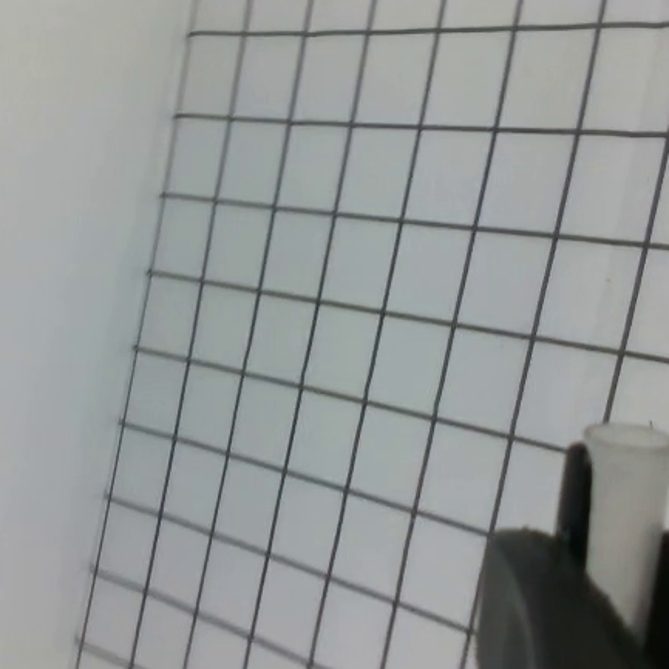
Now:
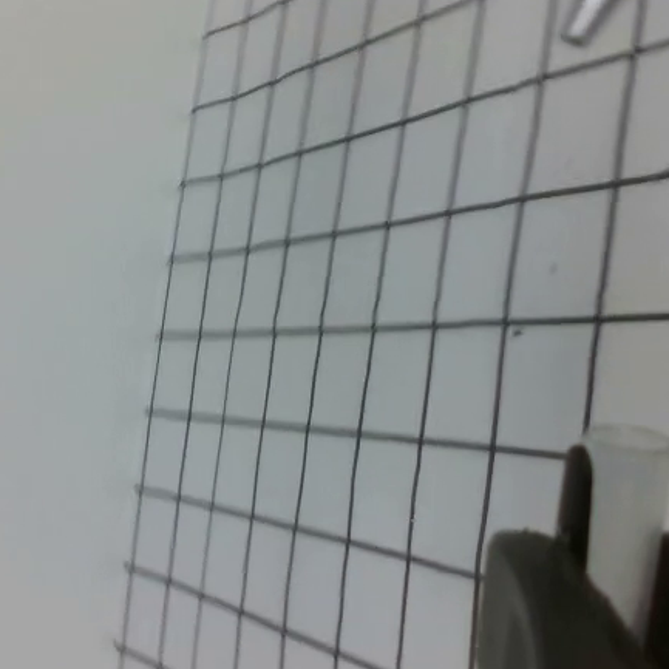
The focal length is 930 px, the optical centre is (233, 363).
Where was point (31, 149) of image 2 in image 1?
[51, 183]
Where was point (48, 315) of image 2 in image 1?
[56, 366]
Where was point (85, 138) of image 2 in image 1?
[99, 165]
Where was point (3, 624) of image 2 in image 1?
out of view
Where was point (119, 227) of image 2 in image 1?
[121, 261]
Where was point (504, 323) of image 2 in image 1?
hidden
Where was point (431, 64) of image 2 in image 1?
[533, 192]
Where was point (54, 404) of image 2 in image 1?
[56, 458]
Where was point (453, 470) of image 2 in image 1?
hidden
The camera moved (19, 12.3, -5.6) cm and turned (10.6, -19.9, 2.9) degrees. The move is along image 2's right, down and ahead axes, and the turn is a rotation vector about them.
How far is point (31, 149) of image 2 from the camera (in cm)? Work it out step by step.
In image 1: (51, 183)
Lens distortion: small
Without the rotation = (51, 183) rotated by (-10.6, 19.9, -2.9) degrees = (374, 361)
Disparity in x = 374 - 31 = 343 px
Pixels from centre = 374 - 233 = 141 px
Depth = (focal length × move right - pixels from centre × move ahead) / disparity = (930 × 19 - 141 × (-5.6)) / 343 = (17670 - (-789.6)) / 343 = 18459.6 / 343 = 53.8 cm
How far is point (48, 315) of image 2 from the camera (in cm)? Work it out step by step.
In image 1: (56, 366)
Lens distortion: small
Without the rotation = (56, 366) rotated by (-10.6, 19.9, -2.9) degrees = (388, 542)
Disparity in x = 388 - 48 = 340 px
Pixels from centre = 388 - 233 = 155 px
Depth = (focal length × move right - pixels from centre × move ahead) / disparity = (930 × 19 - 155 × (-5.6)) / 340 = (17670 - (-868)) / 340 = 18538 / 340 = 54.5 cm
